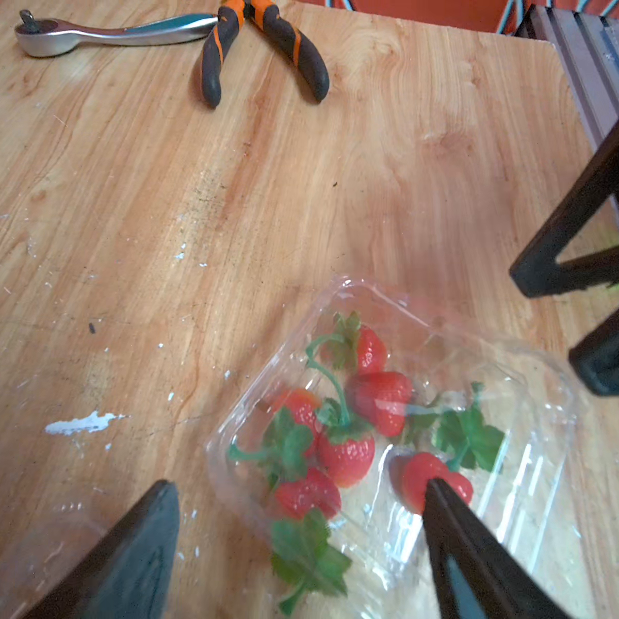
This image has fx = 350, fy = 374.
Counting only the direction the gripper points, the strawberry located at (311, 493) is ahead of the jaw tips by 3 cm.
